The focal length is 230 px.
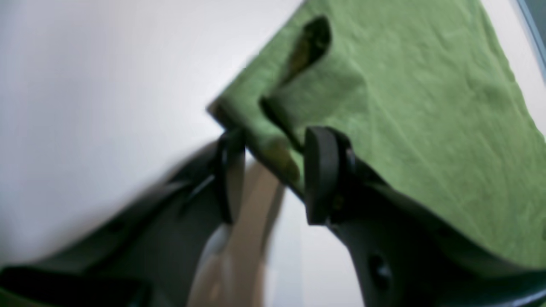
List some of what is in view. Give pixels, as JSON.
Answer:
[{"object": "shirt", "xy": [426, 106]}]

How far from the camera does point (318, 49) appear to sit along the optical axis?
150 millimetres

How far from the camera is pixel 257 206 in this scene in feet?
0.449

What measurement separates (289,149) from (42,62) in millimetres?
122

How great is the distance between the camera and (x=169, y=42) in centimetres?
12.4

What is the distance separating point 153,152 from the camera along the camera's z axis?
0.117 metres

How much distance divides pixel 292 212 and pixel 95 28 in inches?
5.57

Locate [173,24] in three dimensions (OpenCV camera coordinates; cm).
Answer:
(-5.7, -7.1, 12.5)

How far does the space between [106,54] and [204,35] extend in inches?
1.99

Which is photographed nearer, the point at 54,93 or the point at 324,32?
the point at 54,93

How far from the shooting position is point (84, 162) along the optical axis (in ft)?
0.344

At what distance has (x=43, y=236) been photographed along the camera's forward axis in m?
0.096

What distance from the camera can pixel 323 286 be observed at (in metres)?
0.150

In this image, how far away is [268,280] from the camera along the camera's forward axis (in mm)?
135

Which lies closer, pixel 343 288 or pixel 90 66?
pixel 90 66

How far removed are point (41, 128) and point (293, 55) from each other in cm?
13.3

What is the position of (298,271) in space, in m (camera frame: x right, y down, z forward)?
(0.013, 0.072, 0.144)

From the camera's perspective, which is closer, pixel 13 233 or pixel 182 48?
pixel 13 233
